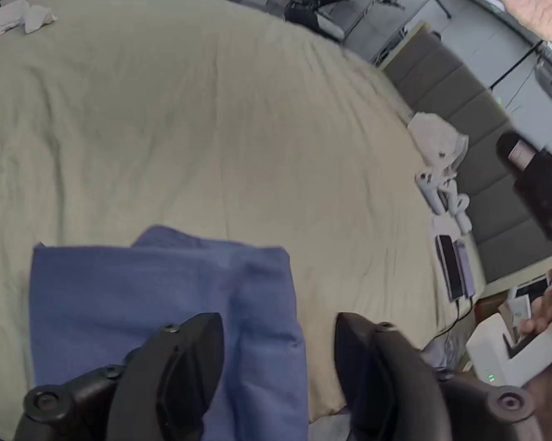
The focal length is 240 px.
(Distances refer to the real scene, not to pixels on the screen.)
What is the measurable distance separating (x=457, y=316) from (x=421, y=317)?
182 millimetres

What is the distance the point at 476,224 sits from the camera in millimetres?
640

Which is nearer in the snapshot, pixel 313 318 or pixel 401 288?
pixel 313 318

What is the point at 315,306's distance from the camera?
0.263 meters

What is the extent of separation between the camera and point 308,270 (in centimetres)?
28.1

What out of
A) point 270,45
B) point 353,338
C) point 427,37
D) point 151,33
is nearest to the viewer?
point 353,338

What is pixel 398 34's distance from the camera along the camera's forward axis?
1.898 meters

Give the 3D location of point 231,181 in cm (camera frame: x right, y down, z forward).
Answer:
(-5.5, -4.7, 28.2)

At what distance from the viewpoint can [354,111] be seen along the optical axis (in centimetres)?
55.3

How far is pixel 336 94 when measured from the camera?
549 mm

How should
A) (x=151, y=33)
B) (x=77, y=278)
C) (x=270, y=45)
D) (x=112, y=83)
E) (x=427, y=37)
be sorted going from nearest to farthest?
1. (x=77, y=278)
2. (x=112, y=83)
3. (x=151, y=33)
4. (x=270, y=45)
5. (x=427, y=37)

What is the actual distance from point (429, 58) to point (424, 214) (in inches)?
32.69

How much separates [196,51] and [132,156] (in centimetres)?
29.3

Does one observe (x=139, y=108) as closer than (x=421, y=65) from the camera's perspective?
Yes

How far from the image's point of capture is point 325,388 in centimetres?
21.9

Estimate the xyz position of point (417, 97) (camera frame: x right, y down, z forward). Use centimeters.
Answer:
(63.7, -54.9, 83.5)

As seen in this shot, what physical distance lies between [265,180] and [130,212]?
17.3 cm

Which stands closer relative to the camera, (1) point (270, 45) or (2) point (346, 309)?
(2) point (346, 309)

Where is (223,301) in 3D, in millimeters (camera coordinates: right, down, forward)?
(-47, 72, 198)

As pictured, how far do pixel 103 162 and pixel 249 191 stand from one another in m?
0.179

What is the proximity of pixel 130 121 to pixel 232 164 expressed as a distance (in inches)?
5.83

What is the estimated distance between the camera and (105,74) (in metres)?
0.251

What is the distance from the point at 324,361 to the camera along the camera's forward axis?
0.235 meters
